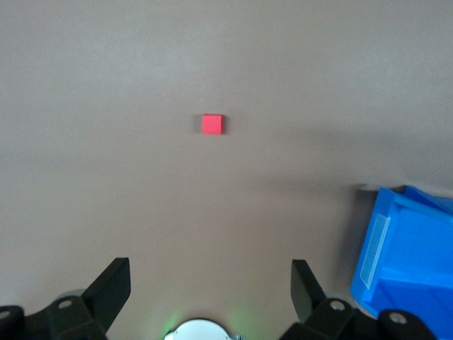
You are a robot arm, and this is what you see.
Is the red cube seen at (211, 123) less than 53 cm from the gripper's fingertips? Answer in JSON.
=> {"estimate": true}
